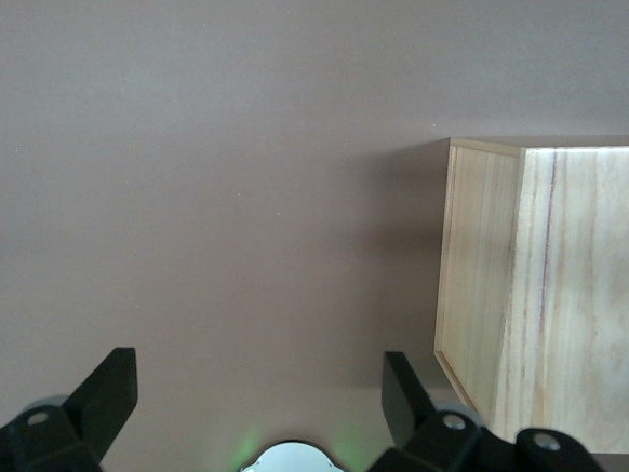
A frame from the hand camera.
Robot, how far forward along the gripper's axis is the block from your fingertips, in millimeters?
Counting only the direction the gripper points, the block is ahead of the jaw tips by 269 mm.

If you want to line up with the block, is it a left or a right move?
The side of the gripper that the block is on is the right.

